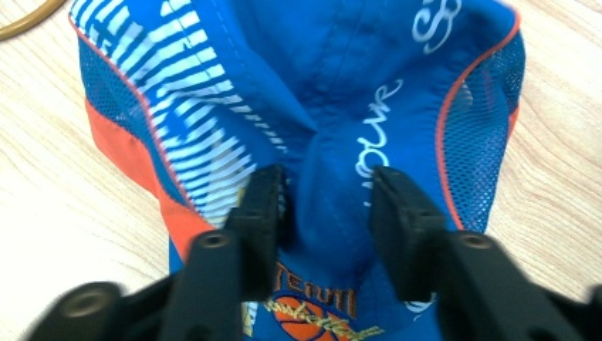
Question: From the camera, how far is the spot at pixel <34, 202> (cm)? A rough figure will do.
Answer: 17 cm

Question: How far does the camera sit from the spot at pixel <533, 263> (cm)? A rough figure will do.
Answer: 16 cm

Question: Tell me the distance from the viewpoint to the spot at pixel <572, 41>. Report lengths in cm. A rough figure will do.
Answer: 16 cm

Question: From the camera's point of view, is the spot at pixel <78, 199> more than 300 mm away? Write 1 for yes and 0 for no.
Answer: 0

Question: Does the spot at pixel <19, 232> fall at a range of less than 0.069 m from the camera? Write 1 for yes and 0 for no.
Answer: 0

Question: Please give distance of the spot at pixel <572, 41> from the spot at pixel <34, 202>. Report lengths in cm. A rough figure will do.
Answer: 31 cm

